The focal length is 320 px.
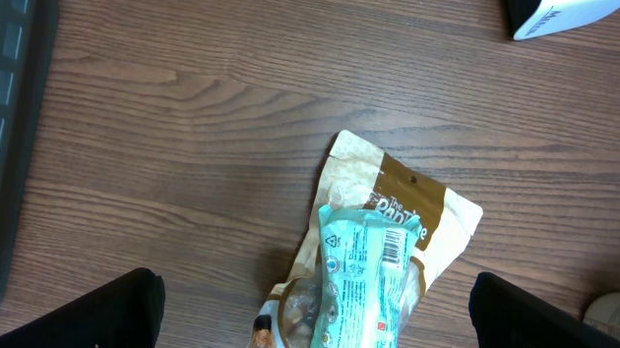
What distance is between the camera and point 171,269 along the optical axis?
0.979ft

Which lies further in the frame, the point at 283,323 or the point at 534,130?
the point at 534,130

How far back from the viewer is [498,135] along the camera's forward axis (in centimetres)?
29.6

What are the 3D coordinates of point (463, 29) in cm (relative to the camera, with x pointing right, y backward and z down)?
(14.3, -29.6, -13.5)

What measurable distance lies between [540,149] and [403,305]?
0.635ft

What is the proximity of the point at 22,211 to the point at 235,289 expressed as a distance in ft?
0.702

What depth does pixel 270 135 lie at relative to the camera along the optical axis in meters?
0.297

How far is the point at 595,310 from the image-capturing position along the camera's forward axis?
0.284 meters

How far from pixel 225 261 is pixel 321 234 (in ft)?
0.350

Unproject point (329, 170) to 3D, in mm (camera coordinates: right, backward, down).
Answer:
(16, -265, -3)

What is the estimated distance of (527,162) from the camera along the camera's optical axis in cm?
29.6

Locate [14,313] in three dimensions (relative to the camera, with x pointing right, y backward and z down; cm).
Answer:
(-27.9, -30.0, 13.1)

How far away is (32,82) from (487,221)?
43.7 cm

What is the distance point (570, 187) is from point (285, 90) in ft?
0.923

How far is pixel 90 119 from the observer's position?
0.298 m

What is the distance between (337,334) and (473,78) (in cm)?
25.5

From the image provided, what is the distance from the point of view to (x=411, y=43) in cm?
29.6

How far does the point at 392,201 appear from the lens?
26.2 centimetres

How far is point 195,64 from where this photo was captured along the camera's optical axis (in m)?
0.297

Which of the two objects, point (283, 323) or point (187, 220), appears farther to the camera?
point (187, 220)

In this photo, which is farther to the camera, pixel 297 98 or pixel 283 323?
pixel 297 98
